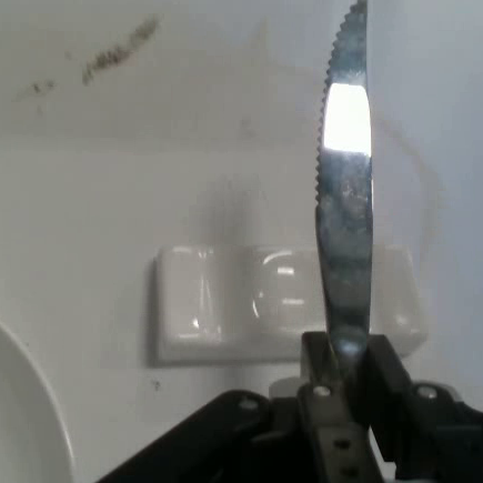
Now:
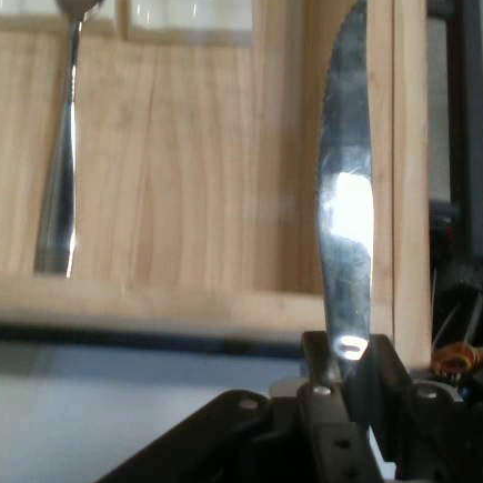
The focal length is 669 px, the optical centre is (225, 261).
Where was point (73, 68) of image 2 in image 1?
out of view
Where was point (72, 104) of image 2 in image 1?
out of view
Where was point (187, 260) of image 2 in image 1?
out of view
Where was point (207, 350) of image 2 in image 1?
out of view
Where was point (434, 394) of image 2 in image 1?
on the gripper
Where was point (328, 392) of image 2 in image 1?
on the gripper
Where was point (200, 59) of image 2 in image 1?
out of view
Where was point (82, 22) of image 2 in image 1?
out of view
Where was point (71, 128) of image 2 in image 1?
out of view
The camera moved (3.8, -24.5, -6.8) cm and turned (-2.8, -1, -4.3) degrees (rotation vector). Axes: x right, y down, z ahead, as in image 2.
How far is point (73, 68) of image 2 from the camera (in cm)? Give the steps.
In image 1: out of view, so can't triangulate
Depth by eye ≈ 40.5 cm
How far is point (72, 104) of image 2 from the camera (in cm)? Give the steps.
In image 1: out of view, so can't triangulate
Depth by eye ≈ 39.8 cm
